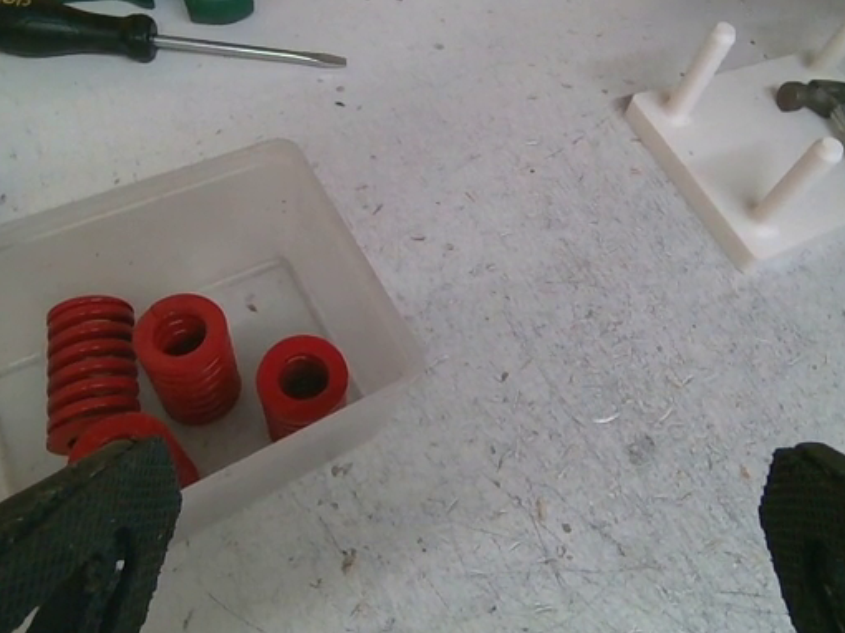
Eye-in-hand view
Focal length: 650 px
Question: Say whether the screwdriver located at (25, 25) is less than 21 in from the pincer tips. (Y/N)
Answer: Y

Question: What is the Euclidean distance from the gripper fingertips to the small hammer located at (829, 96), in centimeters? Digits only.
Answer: 38.6

